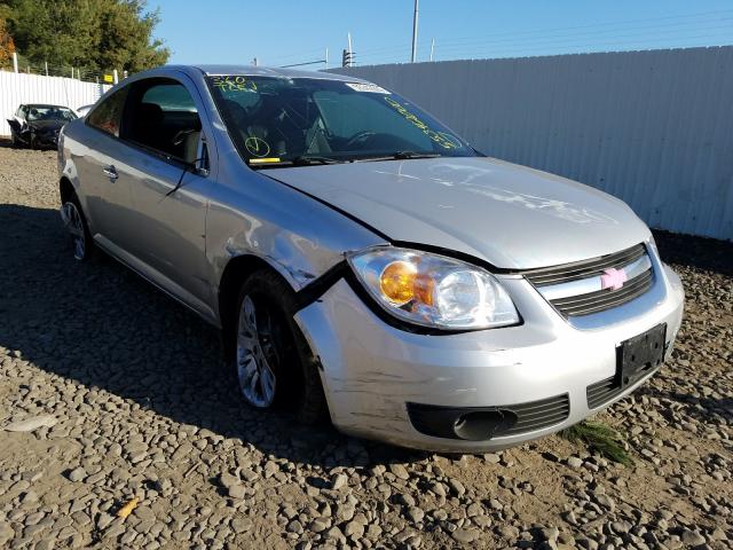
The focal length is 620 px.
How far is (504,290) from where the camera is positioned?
218cm

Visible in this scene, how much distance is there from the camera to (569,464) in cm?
263

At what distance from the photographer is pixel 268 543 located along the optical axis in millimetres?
2104

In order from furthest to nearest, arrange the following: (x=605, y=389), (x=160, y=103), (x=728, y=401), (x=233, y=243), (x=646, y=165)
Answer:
(x=646, y=165)
(x=160, y=103)
(x=728, y=401)
(x=233, y=243)
(x=605, y=389)

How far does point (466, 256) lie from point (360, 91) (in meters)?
2.12

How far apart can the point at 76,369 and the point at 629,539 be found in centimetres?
278

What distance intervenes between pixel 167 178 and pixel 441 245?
1.84 m

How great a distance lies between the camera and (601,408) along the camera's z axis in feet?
7.80

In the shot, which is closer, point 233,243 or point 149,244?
point 233,243

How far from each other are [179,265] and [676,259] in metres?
5.43

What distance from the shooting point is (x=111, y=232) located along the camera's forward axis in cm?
430

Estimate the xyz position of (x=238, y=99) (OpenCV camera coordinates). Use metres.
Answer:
(-0.69, -0.95, 3.34)

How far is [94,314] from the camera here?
4133 mm

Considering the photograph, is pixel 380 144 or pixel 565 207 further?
pixel 380 144

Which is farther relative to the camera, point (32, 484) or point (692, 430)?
point (692, 430)

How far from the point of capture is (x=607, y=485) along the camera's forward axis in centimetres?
252

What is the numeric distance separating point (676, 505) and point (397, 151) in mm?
2174

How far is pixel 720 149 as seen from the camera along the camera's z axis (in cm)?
738

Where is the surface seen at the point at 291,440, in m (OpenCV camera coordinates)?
(-0.33, 0.72, 2.70)

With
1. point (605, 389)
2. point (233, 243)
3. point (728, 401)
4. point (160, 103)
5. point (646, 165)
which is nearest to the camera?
point (605, 389)

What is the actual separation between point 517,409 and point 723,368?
234 cm

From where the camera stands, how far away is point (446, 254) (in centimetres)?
221

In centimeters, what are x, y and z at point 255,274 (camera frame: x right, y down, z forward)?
(-49, 0, 271)
